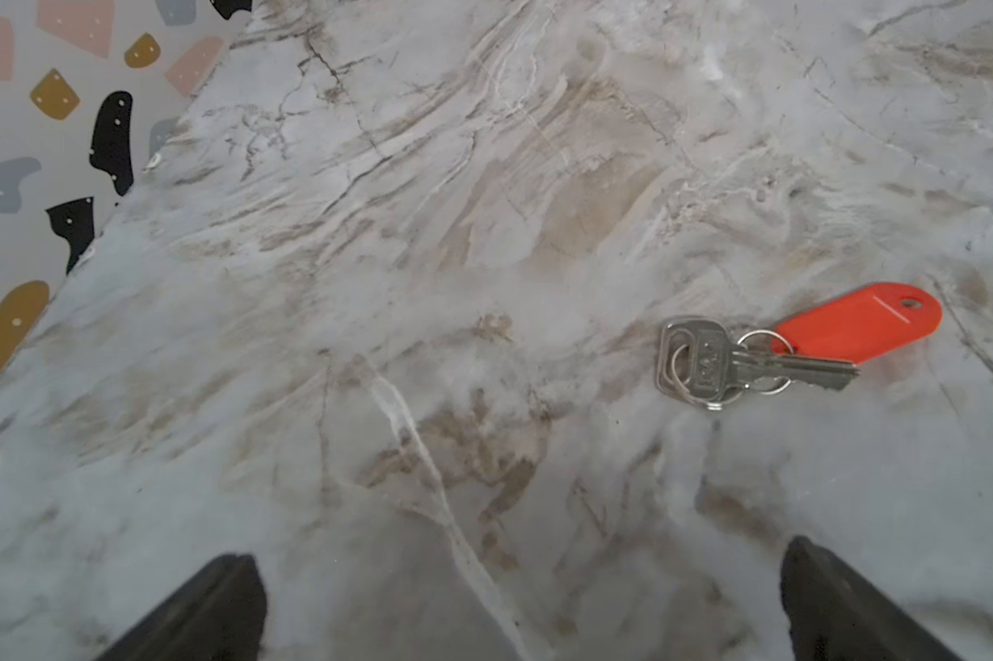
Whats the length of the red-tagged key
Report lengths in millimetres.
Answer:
approx. 45 mm
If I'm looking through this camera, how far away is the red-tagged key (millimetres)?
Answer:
approx. 160 mm
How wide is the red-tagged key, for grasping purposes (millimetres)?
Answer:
approx. 19 mm
